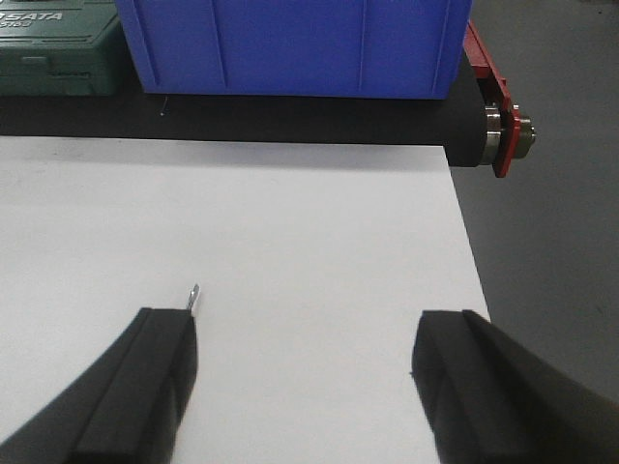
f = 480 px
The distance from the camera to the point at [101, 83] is 69.6 cm.
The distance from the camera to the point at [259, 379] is 40.4 cm.
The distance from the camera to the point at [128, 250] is 52.3 cm.
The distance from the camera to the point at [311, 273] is 49.4 cm.
